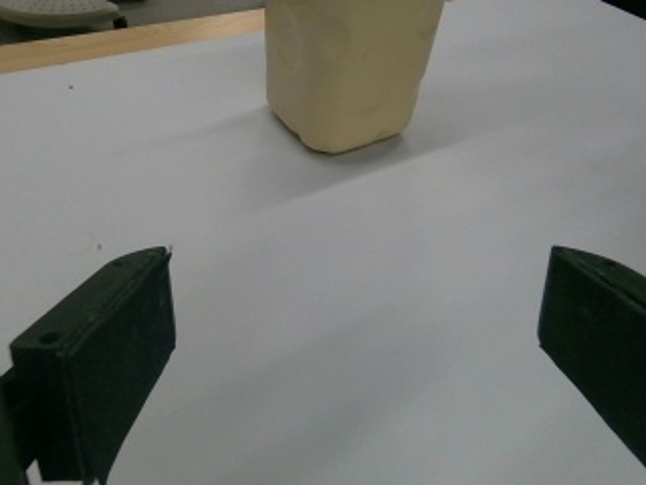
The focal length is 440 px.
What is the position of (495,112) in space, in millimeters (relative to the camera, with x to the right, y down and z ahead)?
(132, -100, 339)

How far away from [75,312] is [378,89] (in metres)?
0.220

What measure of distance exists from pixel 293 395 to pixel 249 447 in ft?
0.085

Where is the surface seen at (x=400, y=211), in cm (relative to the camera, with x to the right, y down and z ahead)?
(4.4, -1.8, 25.2)

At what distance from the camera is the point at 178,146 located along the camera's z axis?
272 millimetres

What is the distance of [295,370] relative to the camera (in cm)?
18.1

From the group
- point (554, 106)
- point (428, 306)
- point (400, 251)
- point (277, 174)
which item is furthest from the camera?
point (554, 106)

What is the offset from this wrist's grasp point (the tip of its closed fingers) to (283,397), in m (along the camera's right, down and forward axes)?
(-0.023, 0.055, 0.060)

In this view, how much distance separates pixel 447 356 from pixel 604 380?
0.381 feet

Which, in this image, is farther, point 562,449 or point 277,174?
point 277,174

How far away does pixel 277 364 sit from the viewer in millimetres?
182

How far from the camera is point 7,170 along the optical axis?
0.797 feet

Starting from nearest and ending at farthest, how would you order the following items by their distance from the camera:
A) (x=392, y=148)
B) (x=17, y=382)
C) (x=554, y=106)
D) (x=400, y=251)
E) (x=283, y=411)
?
(x=17, y=382)
(x=283, y=411)
(x=400, y=251)
(x=392, y=148)
(x=554, y=106)

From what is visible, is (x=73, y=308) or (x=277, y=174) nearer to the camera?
(x=73, y=308)

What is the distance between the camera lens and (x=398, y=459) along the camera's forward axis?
162mm

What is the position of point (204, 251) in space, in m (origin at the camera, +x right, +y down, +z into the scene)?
(-0.059, 0.005, 0.218)

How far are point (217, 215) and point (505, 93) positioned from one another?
264 millimetres

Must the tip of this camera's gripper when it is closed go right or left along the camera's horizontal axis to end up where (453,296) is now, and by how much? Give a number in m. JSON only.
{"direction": "right", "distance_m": 0.056}

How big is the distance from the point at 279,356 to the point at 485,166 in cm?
19.0

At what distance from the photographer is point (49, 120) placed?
27.8 centimetres

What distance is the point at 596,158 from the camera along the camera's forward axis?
31.0cm

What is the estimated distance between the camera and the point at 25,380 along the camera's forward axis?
0.061 metres

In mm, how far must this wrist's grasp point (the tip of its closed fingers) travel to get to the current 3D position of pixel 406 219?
143

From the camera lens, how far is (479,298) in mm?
216

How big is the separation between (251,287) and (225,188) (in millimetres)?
73

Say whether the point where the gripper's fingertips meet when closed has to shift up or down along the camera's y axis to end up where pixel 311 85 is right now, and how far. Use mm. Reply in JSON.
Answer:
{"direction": "up", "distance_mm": 93}

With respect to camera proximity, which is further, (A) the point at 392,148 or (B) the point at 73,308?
(A) the point at 392,148
